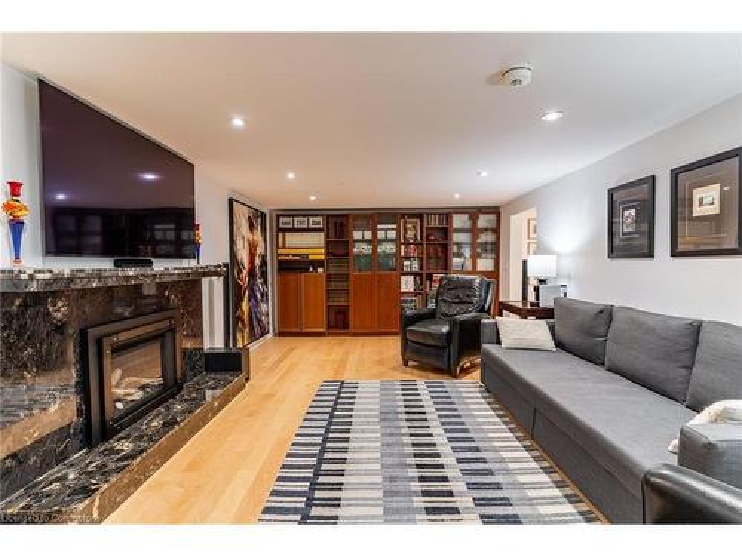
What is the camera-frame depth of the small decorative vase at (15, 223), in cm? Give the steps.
Edges: (7, 183), (22, 263)
Actual size across the line of sight ≈ 34.3 cm
Apparent size = √((22 - 7)² + (263 - 183)²) = 81 px
Focal length ≈ 360 px
Depth = focal length · actual size / apparent size = 360 · 34.3 / 81 = 152.4 cm
